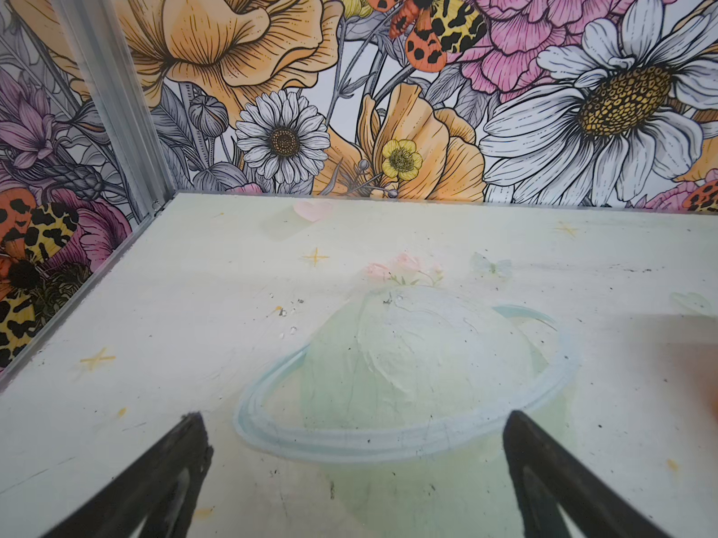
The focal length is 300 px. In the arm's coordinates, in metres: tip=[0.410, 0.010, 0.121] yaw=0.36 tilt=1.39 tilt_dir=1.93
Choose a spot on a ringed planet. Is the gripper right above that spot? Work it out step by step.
Ringed planet: at (402, 373)
Going straight down, the gripper lands: below the picture
Gap right in the picture ≈ 0.041 m
Gap up in the picture ≈ 0.094 m
Picture right, in the arm's axes = (cos(yaw), sin(yaw)) = (cos(0.36), sin(0.36)) = (0.936, 0.352)
Picture up, in the arm's axes = (-sin(yaw), cos(yaw)) = (-0.352, 0.936)
Move = gap right · picture right + gap up · picture up = 0.041 · (0.936, 0.352) + 0.094 · (-0.352, 0.936) = (0.005, 0.102) m
Goal = tip + move = (0.410, 0.010) + (0.005, 0.102) = (0.415, 0.112) m
Length of the move = √(0.005² + 0.102²) = 0.102 m
Lined up (within 0.02 m)? 0.102 ≥ 0.02, so no
